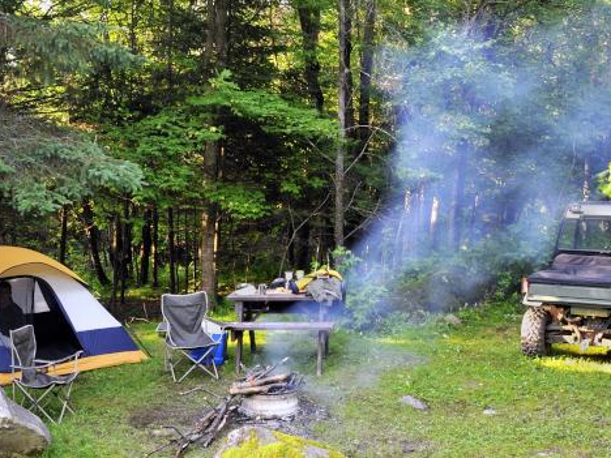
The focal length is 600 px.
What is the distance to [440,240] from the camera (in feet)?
43.3

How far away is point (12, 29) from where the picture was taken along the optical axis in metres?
6.64

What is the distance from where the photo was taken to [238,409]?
555 centimetres

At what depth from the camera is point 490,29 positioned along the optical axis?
38.3 feet

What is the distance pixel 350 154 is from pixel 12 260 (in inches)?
290

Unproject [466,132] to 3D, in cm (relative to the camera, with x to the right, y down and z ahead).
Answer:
(256, -154, 971)

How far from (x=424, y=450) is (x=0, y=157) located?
5.05 m

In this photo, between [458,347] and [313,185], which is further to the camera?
[313,185]

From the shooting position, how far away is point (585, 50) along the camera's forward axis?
12014 mm

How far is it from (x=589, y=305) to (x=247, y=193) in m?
5.57

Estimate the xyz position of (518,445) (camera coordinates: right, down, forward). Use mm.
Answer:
(1743, 1775, 5016)

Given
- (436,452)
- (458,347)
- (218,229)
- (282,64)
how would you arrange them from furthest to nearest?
1. (282,64)
2. (218,229)
3. (458,347)
4. (436,452)

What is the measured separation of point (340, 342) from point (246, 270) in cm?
657

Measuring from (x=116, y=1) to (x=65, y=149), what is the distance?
5.86m

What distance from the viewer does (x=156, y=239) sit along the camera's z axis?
48.5 ft

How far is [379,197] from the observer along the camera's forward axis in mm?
12424

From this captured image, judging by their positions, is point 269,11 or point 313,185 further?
point 269,11

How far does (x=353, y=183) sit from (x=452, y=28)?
3398 mm

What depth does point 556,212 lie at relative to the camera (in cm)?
1226

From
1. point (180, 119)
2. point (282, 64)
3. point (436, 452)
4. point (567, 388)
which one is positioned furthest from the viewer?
point (282, 64)

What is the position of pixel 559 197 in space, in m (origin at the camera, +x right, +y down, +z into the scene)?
(5.15, -0.64, 12.51)

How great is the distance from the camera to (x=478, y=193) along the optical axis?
12897mm

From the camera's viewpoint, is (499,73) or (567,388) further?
(499,73)
